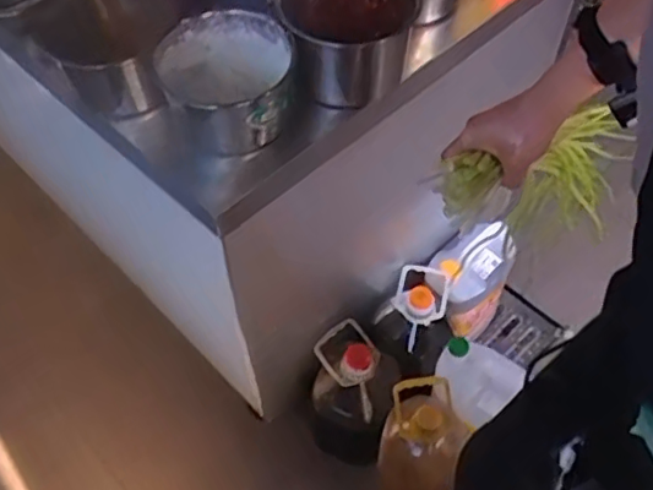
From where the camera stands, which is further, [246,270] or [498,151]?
[246,270]

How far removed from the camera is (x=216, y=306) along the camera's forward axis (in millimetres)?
1419

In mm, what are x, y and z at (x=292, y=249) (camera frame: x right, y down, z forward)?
(-62, 8, 1243)

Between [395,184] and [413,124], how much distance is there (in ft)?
0.392

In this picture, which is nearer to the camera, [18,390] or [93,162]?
[93,162]

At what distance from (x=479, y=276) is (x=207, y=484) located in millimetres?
712

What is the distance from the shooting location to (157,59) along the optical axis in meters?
0.824

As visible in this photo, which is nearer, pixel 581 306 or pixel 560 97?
pixel 560 97

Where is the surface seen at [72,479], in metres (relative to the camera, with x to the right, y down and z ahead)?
(-0.530, 0.491, 1.440)

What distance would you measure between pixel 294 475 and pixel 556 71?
1.081 meters

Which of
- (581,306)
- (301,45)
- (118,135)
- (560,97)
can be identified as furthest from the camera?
(581,306)

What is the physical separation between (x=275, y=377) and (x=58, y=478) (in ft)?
1.806

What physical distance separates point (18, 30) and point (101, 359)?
2.692ft

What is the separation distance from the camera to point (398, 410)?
3.872 feet

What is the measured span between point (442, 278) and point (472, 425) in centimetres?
28.5

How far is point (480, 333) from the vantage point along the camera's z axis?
1.636m

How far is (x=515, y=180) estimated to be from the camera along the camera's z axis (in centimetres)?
71.3

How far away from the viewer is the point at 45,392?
153.7cm

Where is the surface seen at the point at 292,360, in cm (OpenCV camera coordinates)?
(-6.4, 21.8, 129.5)

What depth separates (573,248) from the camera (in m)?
1.649

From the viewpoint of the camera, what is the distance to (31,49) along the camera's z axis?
3.297 feet

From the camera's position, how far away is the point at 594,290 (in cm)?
163.8

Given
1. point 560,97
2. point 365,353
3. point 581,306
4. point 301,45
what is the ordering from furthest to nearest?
point 581,306 → point 365,353 → point 301,45 → point 560,97
